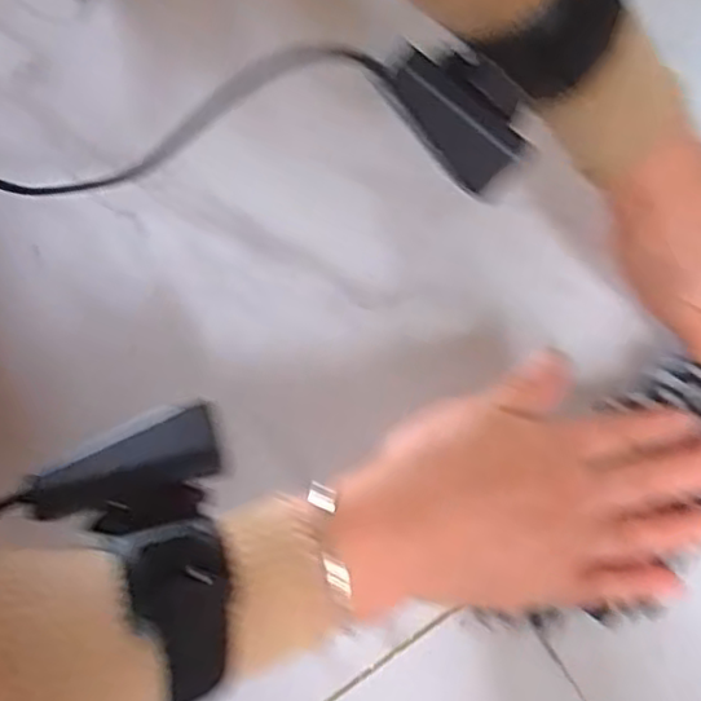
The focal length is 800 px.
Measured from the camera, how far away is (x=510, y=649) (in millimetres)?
345

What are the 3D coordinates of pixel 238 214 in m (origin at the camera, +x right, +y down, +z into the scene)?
(-0.060, -0.074, 0.435)

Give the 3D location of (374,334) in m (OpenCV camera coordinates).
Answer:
(0.012, -0.008, 0.408)

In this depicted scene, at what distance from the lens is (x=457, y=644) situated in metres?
0.346

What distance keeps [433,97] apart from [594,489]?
7.01 inches

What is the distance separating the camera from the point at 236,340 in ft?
1.341

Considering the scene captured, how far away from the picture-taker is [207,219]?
1.424 ft

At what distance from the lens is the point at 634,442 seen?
0.354 m

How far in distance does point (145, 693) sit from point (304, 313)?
0.203 m

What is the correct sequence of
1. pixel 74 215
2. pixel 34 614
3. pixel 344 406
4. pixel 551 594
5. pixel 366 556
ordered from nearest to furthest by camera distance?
pixel 34 614
pixel 366 556
pixel 551 594
pixel 344 406
pixel 74 215

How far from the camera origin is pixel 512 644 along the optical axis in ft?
1.135

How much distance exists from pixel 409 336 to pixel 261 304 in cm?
7.8

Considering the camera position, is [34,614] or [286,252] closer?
[34,614]

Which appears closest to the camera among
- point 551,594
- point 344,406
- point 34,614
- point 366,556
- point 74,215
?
point 34,614

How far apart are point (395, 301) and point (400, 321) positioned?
0.037 ft

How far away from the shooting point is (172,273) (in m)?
0.425

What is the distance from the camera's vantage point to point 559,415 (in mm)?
354

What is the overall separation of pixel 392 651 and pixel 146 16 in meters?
0.401

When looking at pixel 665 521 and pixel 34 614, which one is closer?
pixel 34 614

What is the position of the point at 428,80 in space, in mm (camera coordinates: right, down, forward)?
(31, -108, 317)

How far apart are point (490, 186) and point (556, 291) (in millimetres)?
94

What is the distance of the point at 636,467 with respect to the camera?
0.349 meters
